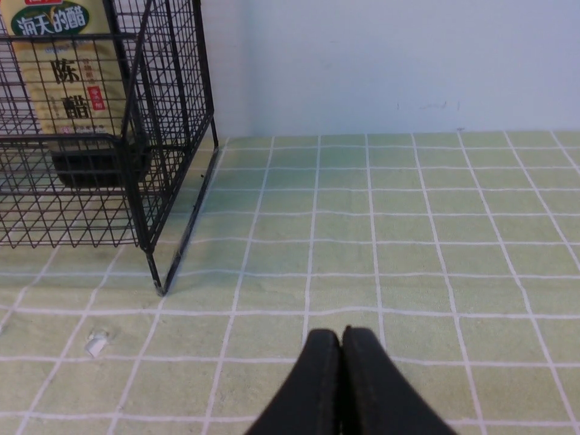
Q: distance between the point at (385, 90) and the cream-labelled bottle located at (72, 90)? 309 mm.
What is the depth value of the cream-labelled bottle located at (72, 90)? 404 mm.
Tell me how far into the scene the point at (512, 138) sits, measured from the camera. 577 mm.
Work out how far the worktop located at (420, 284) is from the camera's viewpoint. 386 mm.
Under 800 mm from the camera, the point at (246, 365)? Yes.
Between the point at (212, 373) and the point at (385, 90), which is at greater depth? The point at (385, 90).
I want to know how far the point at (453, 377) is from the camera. 316 mm.
